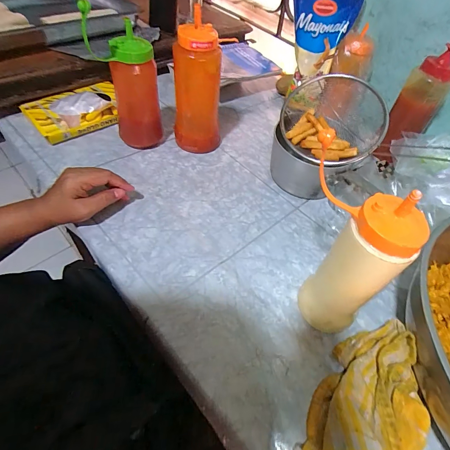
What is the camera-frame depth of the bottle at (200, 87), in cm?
51.8
